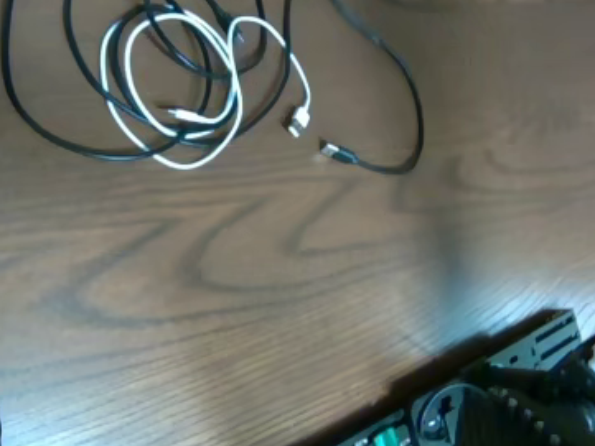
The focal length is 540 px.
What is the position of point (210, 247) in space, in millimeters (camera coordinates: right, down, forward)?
(-69, 19, 416)

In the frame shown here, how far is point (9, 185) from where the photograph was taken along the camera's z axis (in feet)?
1.093

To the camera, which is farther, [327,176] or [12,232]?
[327,176]

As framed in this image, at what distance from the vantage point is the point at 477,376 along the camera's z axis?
1.736ft

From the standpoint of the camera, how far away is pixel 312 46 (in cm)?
51.5

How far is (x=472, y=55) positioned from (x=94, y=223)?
50.2 cm

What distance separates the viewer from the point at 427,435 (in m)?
0.480

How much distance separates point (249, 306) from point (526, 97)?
0.495 meters

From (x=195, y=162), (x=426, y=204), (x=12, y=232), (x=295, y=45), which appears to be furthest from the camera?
(x=426, y=204)

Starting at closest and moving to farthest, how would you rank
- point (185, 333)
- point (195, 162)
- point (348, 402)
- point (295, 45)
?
1. point (185, 333)
2. point (195, 162)
3. point (348, 402)
4. point (295, 45)

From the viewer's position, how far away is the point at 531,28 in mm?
758

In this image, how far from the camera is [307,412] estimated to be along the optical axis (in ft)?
1.457

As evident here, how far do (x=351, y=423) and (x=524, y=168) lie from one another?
399 mm

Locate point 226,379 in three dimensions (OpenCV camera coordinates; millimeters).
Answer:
(-55, 120, 405)

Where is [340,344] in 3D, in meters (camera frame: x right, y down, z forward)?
(0.036, 0.107, 0.477)

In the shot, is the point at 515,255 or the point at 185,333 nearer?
the point at 185,333

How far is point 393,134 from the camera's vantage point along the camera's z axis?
561 millimetres

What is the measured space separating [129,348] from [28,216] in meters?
0.114

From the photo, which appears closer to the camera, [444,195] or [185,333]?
[185,333]

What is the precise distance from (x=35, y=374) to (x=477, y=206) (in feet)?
1.596

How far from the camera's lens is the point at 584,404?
1.391 feet

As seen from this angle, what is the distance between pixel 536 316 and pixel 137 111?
511 mm

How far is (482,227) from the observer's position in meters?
0.622
